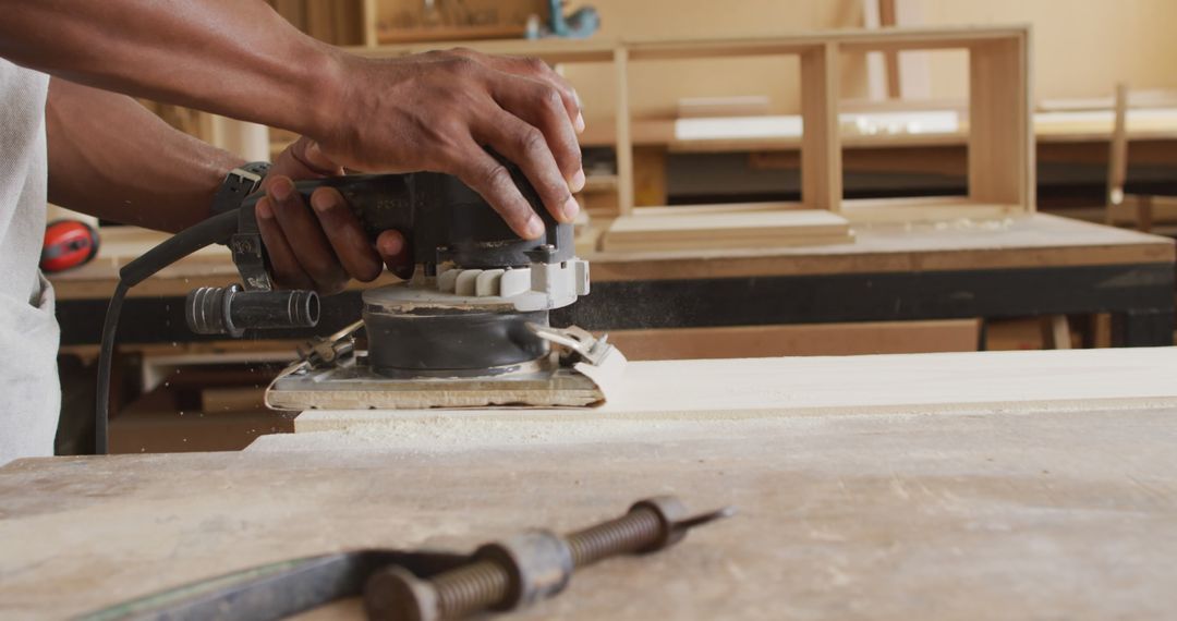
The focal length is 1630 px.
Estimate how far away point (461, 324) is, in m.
1.154
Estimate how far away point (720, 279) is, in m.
1.661
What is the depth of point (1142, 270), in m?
1.665
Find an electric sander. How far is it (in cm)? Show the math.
Pixel: (412, 318)
Edge pixels: (122, 282), (620, 353)
Apparent span = sqrt((620 - 122)^2 + (353 - 282)^2) = 503 px
Actual span: about 35.8 cm
Distance from the camera = focal length * actual span / apparent span = 1630 * 35.8 / 503 = 116.0 cm
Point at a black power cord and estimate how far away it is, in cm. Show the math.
Pixel: (138, 276)
Edge pixels: (94, 449), (233, 209)
Apparent span = sqrt((233 - 94)^2 + (449 - 209)^2) = 277 px
Actual span: about 21.4 cm
Distance from the camera = focal length * actual span / apparent span = 1630 * 21.4 / 277 = 125.9 cm
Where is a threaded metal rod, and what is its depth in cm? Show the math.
Pixel: (615, 536)
Edge pixels: (572, 552), (660, 520)
Apparent span = sqrt((660 - 572)^2 + (552 - 520)^2) = 94 px
Actual span: about 5.2 cm
Distance from the camera = focal length * actual span / apparent span = 1630 * 5.2 / 94 = 90.2 cm
